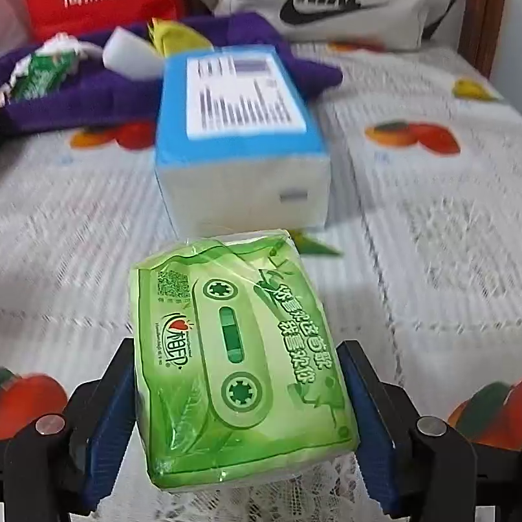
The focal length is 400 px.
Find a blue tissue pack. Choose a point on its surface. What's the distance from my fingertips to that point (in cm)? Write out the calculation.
Where the fingertips would meet: pixel (244, 356), depth ~ 12.9 cm
Blue tissue pack: pixel (240, 143), depth ~ 19.6 cm
Ahead = object depth - fingertip depth = 19.6 - 12.9 = 6.7 cm
Right of the fingertips ~ -0.2 cm
Down from the fingertips ~ -8.8 cm
Distance = sqrt(ahead**2 + right**2 + down**2) = sqrt(6.7**2 + (-0.2)**2 + (-8.8)**2) = 11.1 cm
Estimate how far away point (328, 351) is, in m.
0.10
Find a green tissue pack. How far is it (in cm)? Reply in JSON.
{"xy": [240, 363], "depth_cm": 9.9}
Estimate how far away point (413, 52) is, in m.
0.47
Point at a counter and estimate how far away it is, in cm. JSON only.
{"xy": [460, 259], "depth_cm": 20.9}
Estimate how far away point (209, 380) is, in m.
0.10
